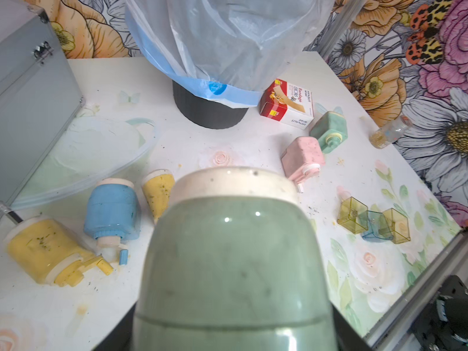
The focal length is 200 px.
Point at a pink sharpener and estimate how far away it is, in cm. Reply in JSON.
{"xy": [302, 157], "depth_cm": 39.8}
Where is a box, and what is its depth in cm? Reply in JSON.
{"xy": [286, 101], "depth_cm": 51.5}
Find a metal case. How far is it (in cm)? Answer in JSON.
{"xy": [21, 100], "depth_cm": 26.6}
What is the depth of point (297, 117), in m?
0.515
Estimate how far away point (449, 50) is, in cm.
52.0
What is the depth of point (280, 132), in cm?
51.9
